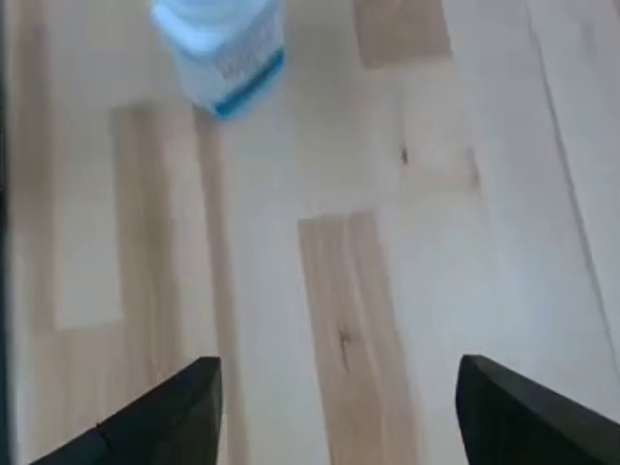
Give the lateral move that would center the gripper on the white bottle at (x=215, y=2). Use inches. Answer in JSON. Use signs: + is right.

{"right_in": -1.5}

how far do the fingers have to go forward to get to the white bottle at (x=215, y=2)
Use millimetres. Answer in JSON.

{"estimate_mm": 137}

